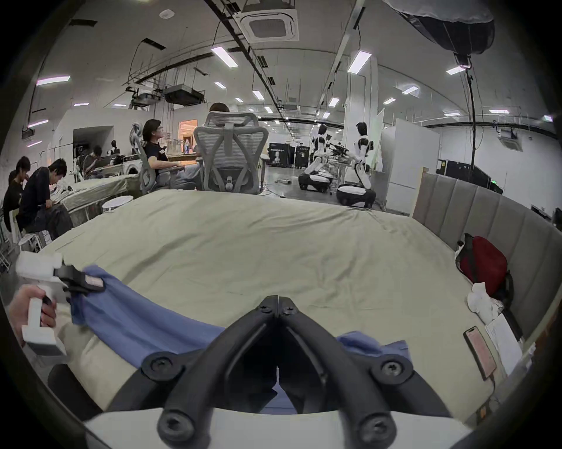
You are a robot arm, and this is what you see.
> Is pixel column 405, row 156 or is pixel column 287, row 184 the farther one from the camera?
pixel column 287, row 184
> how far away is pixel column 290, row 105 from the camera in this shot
about 6.3 metres
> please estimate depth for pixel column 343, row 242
about 0.6 metres
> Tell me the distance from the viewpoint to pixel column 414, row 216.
about 0.9 metres
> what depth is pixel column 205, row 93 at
about 5.1 metres
